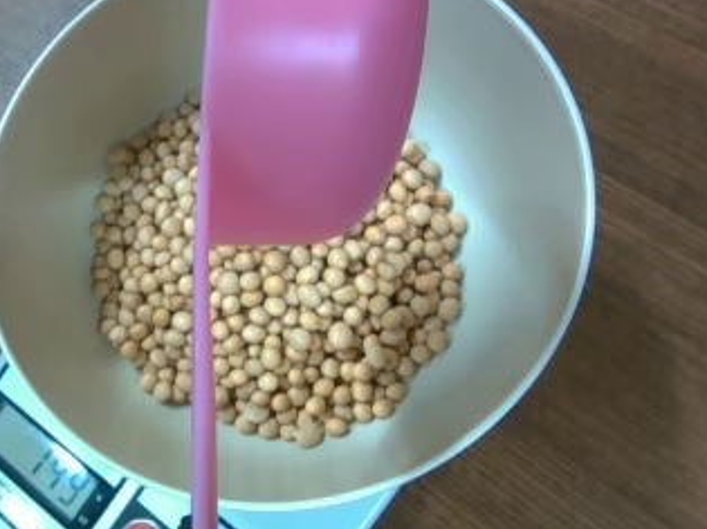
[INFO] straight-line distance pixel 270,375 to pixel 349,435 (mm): 31
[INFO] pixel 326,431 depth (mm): 236
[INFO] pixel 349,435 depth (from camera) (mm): 233
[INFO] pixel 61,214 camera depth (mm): 233
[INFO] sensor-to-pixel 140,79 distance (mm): 244
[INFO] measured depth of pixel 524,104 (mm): 216
